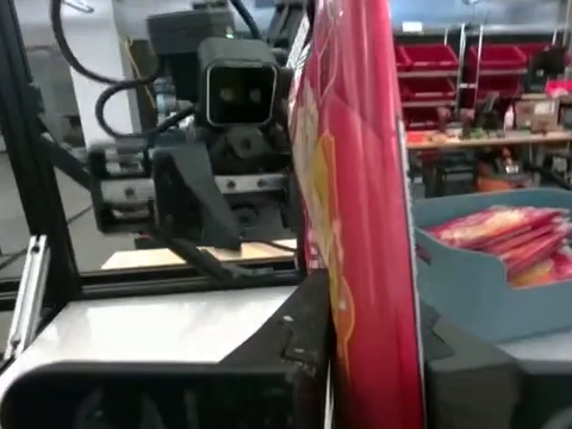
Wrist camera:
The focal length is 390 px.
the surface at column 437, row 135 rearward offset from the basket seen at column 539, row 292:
2.69m
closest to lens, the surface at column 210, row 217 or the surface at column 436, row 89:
The surface at column 210, row 217
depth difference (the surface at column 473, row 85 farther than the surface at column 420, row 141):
0.80m
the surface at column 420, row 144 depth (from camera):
2.78m
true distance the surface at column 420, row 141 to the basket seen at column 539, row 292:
2.72m
